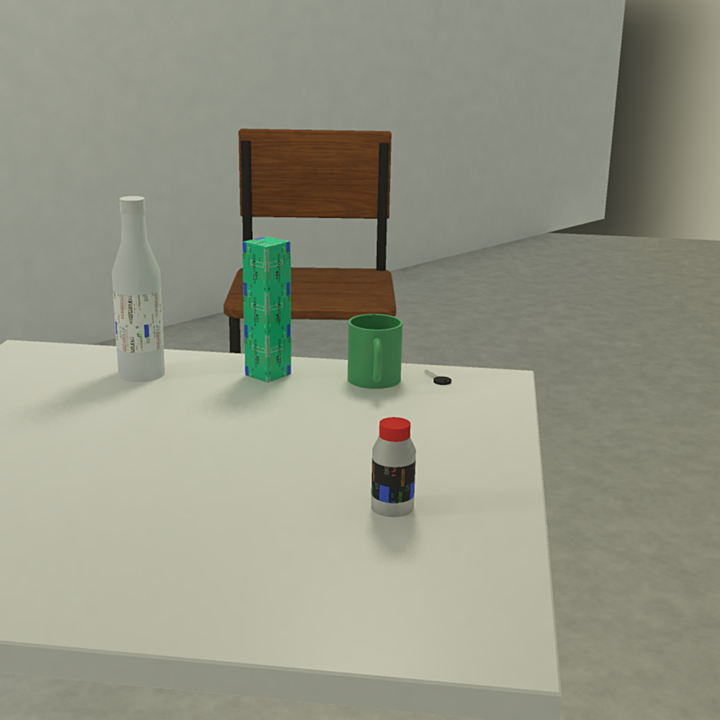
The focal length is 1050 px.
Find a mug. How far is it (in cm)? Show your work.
Pixel: (374, 351)
Edge pixels: (347, 350), (401, 351)
Span in pixels = sqrt((401 - 347)**2 + (351 - 350)**2) = 54 px
Real span ~ 6.8 cm
Distance from the camera = focal length * real span / span in pixels = 1050 * 6.8 / 54 = 132.2 cm
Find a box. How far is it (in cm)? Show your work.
Pixel: (267, 308)
Edge pixels: (266, 236), (266, 381)
Span in pixels = 381 - 236 = 145 px
Real span ~ 18.6 cm
Distance from the camera = focal length * real span / span in pixels = 1050 * 18.6 / 145 = 134.7 cm
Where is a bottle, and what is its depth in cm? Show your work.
Pixel: (137, 299)
Edge pixels: (132, 196), (141, 381)
Span in pixels = sqrt((141 - 132)**2 + (381 - 196)**2) = 185 px
Real span ~ 23.6 cm
Distance from the camera = focal length * real span / span in pixels = 1050 * 23.6 / 185 = 133.9 cm
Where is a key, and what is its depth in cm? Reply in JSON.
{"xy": [438, 379], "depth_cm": 136.0}
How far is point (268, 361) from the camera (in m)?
1.34
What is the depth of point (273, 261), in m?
1.30
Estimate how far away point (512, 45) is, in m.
5.05
